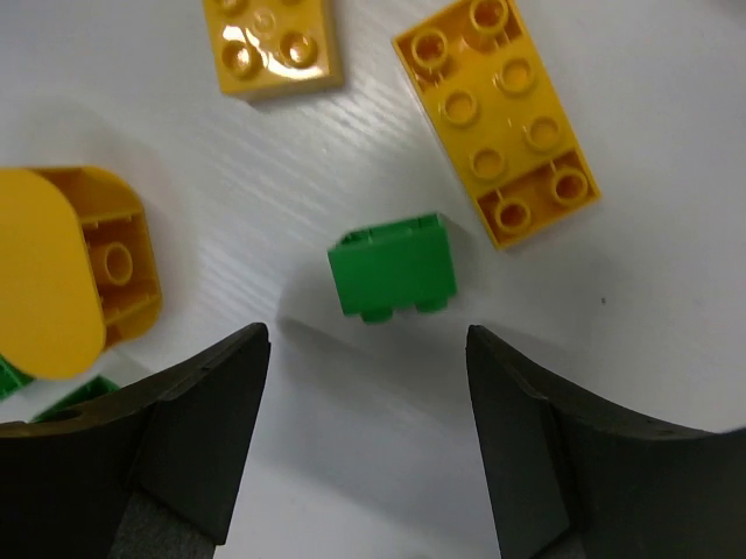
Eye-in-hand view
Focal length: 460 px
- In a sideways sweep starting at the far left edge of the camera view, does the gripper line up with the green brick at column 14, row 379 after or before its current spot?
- Before
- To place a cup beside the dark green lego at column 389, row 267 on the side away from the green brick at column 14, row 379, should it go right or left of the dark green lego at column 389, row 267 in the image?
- Right
